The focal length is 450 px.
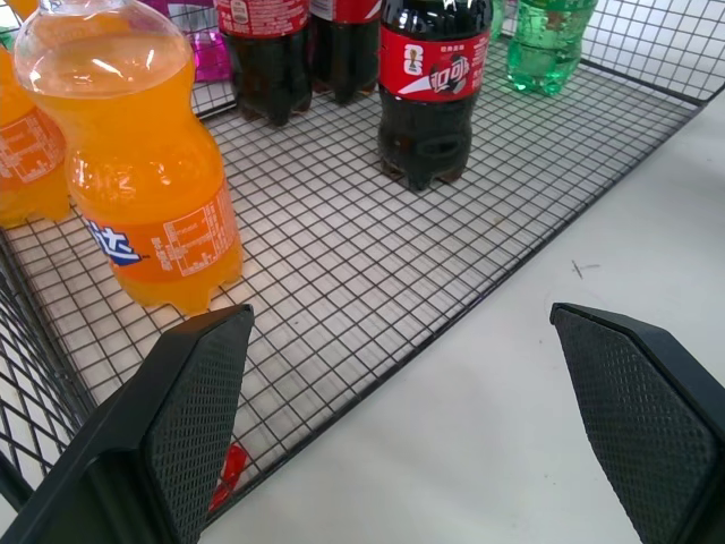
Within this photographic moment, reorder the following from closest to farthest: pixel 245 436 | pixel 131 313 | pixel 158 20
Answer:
pixel 158 20
pixel 245 436
pixel 131 313

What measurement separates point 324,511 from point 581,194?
0.836 feet

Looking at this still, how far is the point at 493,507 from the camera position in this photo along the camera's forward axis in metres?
0.173

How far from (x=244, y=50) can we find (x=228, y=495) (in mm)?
264

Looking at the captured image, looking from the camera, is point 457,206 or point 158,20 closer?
point 158,20

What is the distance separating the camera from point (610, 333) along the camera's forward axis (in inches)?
3.19

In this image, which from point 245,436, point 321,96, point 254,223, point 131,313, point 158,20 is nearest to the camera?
point 158,20

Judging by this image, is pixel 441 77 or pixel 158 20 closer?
pixel 158 20

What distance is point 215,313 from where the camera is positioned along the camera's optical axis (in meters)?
0.094

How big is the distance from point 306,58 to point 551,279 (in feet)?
0.745

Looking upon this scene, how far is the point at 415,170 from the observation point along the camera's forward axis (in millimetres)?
280

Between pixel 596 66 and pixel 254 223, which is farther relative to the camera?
pixel 596 66

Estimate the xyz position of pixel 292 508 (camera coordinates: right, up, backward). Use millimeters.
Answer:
(-27, -91, -173)

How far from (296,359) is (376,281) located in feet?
0.210

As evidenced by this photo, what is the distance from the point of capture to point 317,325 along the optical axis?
23.0 cm

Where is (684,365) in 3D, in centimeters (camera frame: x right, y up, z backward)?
(5.0, -1.4, -6.9)

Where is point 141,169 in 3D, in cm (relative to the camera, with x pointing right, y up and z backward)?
(-8.4, 4.0, -16.9)

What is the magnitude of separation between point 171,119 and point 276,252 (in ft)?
0.353

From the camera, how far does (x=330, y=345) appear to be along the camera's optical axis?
222 mm

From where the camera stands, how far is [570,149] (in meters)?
0.338

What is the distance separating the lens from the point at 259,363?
21.4 cm

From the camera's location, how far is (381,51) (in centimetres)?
24.7

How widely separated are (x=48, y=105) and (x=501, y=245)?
227 millimetres
